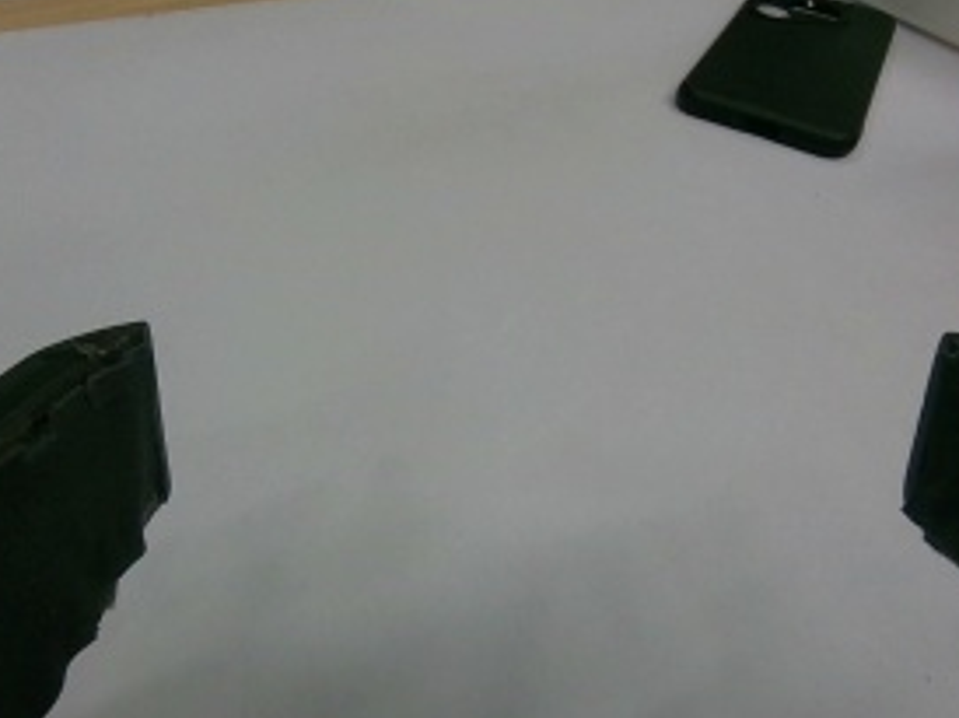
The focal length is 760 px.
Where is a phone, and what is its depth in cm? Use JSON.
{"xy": [782, 78], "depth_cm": 33.4}
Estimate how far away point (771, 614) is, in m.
0.16
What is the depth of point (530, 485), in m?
0.18
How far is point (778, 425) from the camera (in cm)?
20.3
